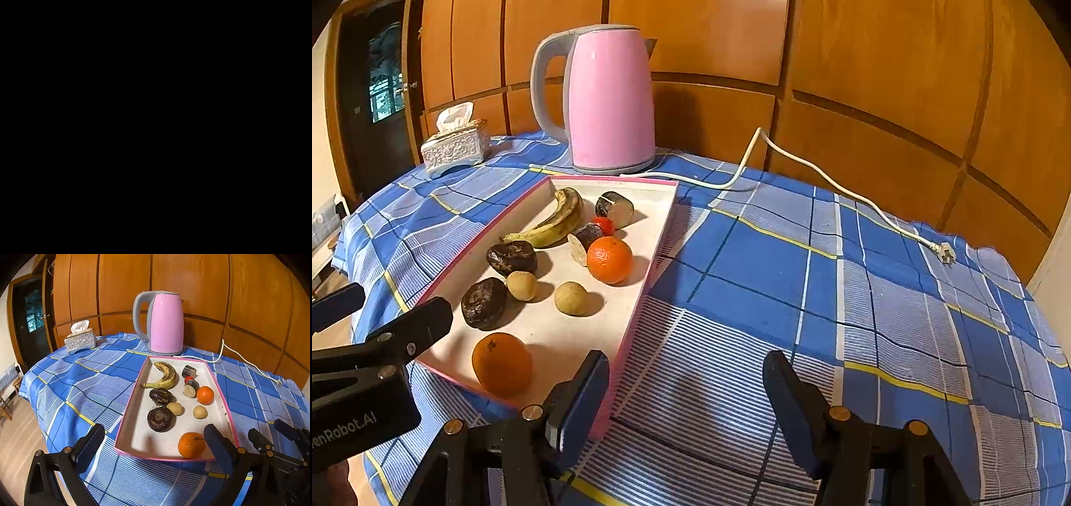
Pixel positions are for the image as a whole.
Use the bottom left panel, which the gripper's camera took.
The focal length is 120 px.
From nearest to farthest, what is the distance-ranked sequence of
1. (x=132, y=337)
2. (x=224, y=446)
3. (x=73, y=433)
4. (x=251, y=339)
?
1. (x=224, y=446)
2. (x=73, y=433)
3. (x=251, y=339)
4. (x=132, y=337)

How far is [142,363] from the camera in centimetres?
38.8

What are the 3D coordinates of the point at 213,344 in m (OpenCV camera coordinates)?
(0.294, -0.221, 0.506)

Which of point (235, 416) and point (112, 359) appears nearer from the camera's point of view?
point (235, 416)

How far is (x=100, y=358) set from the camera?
0.43 meters

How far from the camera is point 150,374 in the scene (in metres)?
0.33

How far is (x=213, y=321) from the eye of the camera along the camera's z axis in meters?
0.44

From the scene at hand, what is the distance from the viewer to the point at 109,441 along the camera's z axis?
17.6 cm

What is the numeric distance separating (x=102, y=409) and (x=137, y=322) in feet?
1.00

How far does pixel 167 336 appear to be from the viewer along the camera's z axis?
0.39 m

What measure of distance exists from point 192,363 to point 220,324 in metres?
0.30

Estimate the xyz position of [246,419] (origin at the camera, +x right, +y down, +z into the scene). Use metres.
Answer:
(0.220, 0.071, 0.212)

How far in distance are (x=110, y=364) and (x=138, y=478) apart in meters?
0.36

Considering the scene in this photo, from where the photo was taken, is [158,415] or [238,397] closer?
[158,415]

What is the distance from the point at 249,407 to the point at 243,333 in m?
0.39

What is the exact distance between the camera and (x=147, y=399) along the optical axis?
255 millimetres

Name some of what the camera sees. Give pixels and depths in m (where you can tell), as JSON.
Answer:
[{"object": "worktop", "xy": [80, 378], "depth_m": 0.304}, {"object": "pink kettle", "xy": [164, 324], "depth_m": 0.359}, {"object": "spotted banana", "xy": [164, 376], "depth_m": 0.289}, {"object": "small red fruit", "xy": [188, 378]}, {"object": "pink-rimmed tray", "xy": [129, 408], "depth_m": 0.209}]

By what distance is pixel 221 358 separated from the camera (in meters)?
0.47
